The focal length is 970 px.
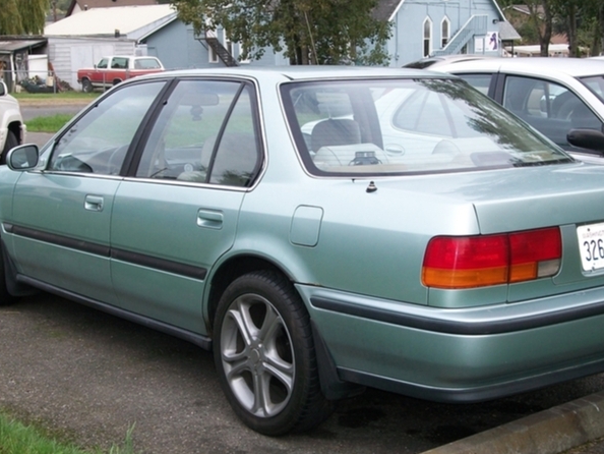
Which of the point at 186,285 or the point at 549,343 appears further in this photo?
the point at 186,285

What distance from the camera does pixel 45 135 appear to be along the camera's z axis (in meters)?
18.9

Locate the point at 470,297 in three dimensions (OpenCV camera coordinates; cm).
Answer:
(60, 25, 345)

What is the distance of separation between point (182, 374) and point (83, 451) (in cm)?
125

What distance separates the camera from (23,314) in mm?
6290

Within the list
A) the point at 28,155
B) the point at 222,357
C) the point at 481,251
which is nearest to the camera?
the point at 481,251

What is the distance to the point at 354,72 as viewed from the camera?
4828 millimetres

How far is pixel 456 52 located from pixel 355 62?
26.9 metres

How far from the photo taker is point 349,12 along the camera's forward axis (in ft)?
64.0

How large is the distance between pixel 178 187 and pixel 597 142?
2.44 metres

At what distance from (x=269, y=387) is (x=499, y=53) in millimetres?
45058

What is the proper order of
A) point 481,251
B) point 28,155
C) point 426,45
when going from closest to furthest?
point 481,251 < point 28,155 < point 426,45

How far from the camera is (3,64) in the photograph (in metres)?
46.7

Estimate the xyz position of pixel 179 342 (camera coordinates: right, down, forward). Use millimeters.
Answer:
(-725, 683, 5708)

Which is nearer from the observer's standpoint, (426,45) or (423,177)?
(423,177)

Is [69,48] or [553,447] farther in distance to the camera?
[69,48]

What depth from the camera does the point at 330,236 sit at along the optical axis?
149 inches

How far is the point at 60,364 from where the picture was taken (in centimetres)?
525

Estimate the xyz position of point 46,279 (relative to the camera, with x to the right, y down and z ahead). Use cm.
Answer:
(-153, 31, 574)

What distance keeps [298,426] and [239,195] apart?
105 centimetres

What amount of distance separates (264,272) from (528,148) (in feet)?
4.50

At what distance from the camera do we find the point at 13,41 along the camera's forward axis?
4570 centimetres

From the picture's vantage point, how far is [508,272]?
348 centimetres
